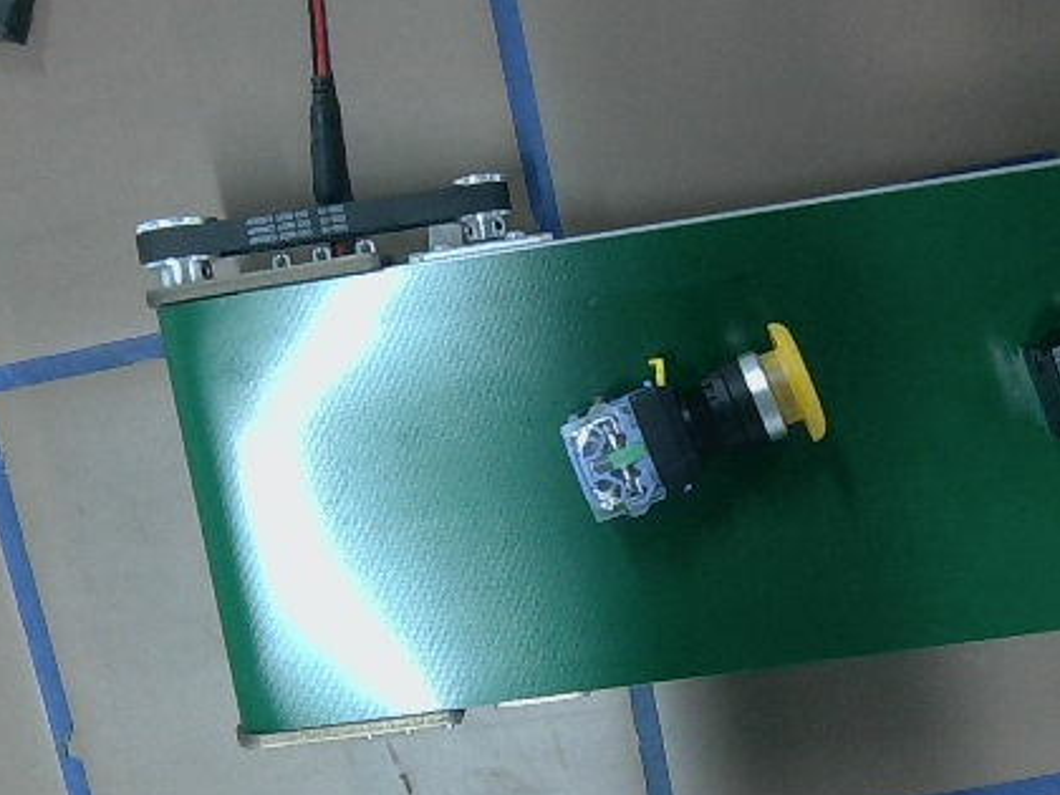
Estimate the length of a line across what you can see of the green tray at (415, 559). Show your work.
True size ≈ 14.6 cm
Edge pixels: (751, 212), (818, 656)
Apparent size = √((818 - 751)² + (656 - 212)²) = 449 px
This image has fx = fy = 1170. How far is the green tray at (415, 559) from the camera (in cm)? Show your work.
Distance from the camera = focal length · true size / apparent size = 1170 · 14.6 / 449 = 38.0 cm
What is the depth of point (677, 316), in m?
0.376
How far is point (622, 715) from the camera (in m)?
0.475
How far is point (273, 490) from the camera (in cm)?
39.3
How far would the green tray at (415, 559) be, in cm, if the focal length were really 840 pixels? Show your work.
Distance from the camera = focal length · true size / apparent size = 840 · 14.6 / 449 = 27.3 cm
